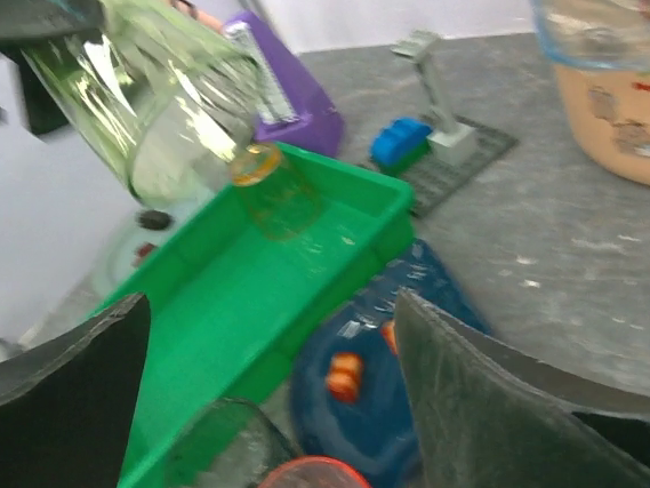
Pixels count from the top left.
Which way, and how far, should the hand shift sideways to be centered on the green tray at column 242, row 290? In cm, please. left: 3.5
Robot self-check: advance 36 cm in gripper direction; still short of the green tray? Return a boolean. false
